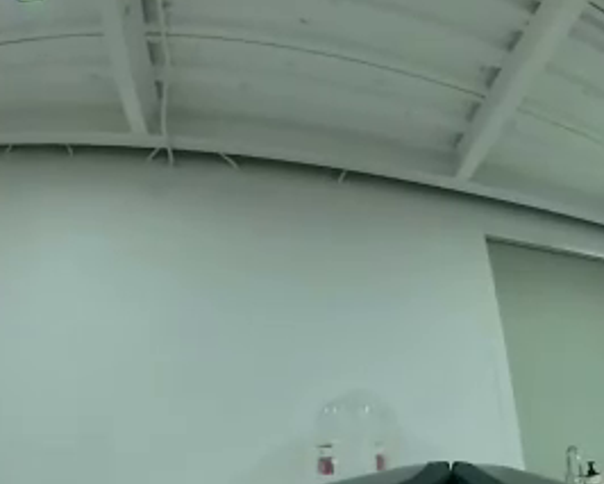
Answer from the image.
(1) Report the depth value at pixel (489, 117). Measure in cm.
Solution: 166.6 centimetres
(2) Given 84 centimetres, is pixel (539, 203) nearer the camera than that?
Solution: no
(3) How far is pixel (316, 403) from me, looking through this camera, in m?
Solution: 1.480 metres
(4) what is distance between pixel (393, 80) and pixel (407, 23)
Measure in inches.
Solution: 13.1 inches
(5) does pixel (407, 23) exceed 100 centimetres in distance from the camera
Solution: yes
